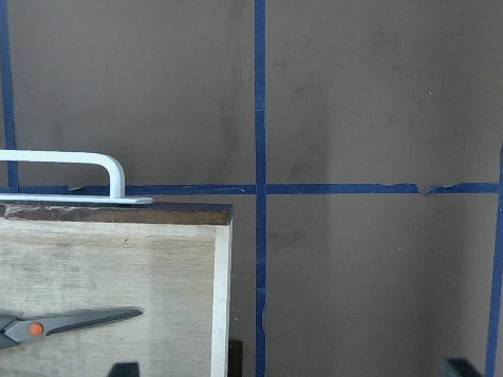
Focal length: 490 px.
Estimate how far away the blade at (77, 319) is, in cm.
35.7
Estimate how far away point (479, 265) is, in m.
0.490
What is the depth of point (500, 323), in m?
0.498
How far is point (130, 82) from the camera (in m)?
0.469
